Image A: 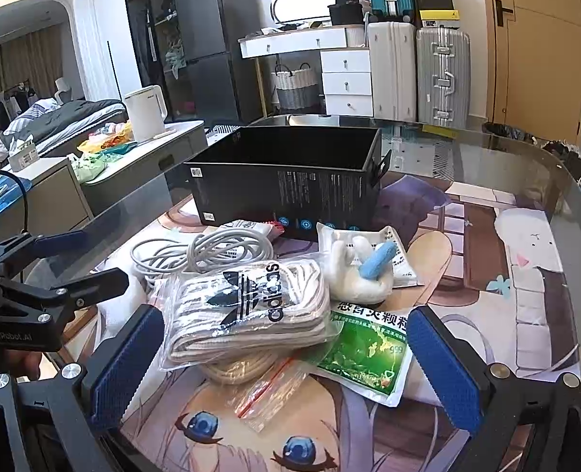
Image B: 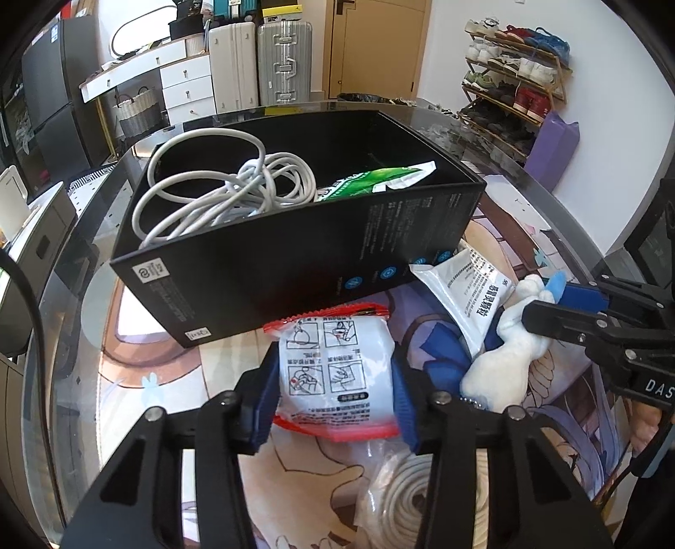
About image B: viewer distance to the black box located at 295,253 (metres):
0.10
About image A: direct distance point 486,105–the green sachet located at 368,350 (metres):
2.44
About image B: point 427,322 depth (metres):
0.15
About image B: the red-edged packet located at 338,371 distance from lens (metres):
0.10
